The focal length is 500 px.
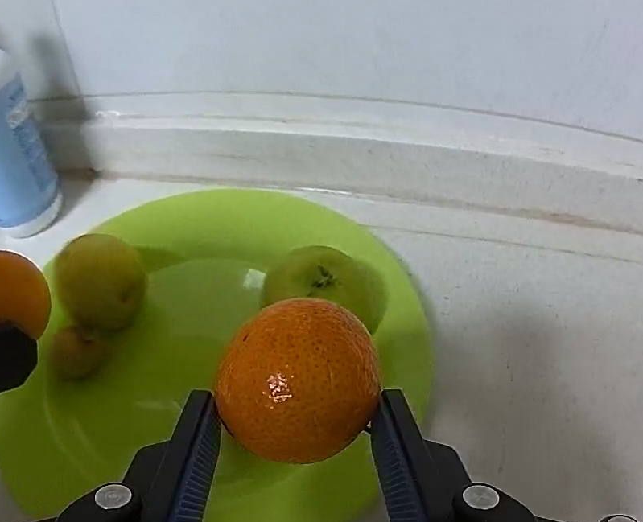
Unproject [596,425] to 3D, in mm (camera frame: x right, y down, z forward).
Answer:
(134, 79, 205)

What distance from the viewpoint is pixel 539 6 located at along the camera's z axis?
0.738 feet

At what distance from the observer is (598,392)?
217 mm

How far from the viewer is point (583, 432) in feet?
0.668

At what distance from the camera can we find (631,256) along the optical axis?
280 mm

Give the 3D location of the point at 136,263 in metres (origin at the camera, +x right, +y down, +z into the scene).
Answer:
(-0.091, 0.001, 0.233)

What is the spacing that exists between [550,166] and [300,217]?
15.6 cm

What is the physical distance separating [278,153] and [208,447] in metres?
0.240

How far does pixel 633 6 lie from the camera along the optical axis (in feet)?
0.681

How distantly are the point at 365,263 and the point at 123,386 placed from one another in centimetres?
13.7

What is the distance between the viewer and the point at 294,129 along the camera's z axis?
0.997ft

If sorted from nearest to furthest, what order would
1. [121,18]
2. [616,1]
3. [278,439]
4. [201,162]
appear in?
[278,439]
[616,1]
[121,18]
[201,162]

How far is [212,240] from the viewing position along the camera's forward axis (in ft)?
0.925

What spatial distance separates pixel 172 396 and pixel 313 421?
139mm

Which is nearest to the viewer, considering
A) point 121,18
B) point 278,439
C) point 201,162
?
point 278,439

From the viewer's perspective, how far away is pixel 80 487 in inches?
6.98

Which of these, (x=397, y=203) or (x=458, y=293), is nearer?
(x=458, y=293)

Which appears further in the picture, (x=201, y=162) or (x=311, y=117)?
(x=201, y=162)

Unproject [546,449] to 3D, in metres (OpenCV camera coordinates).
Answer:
(0.104, 0.085, 0.200)

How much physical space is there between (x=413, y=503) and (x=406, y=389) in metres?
0.130

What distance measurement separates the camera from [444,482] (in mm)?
82

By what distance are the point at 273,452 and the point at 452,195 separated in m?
0.241
